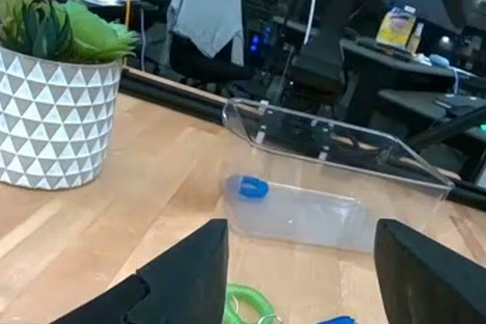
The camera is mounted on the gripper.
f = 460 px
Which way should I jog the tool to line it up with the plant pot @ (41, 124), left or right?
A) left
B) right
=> A)
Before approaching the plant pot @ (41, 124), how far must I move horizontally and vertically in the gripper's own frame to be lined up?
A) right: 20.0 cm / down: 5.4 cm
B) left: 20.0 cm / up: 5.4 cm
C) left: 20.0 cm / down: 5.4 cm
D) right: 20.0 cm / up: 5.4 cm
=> C)
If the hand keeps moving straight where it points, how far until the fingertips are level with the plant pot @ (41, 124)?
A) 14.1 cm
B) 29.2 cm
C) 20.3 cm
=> B)
